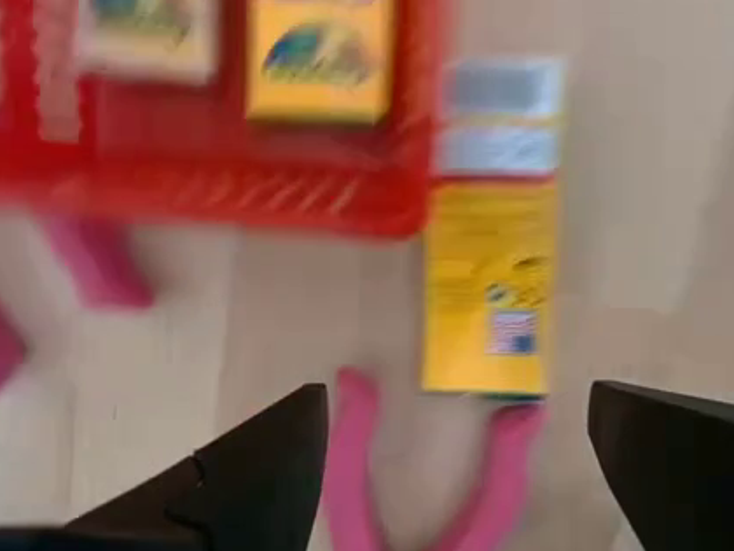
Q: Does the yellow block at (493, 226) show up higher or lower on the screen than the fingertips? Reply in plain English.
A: The yellow block at (493, 226) is higher in the photo.
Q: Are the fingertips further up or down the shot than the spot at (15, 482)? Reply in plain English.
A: In the shot, the fingertips appear further up.
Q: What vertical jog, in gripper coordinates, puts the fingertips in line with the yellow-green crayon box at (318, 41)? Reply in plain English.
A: It's 0.069 m up in the gripper's frame.
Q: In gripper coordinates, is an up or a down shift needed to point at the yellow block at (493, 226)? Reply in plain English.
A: Go up.
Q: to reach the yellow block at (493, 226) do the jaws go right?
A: yes
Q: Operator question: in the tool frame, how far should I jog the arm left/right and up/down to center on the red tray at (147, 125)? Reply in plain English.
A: It's 0.084 m left and 0.049 m up in the gripper's frame.
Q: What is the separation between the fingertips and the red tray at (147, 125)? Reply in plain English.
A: It measures 0.119 m.
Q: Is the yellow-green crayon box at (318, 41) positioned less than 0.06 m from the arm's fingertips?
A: no
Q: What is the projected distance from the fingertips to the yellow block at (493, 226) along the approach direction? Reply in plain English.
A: 0.061 m along the approach axis.
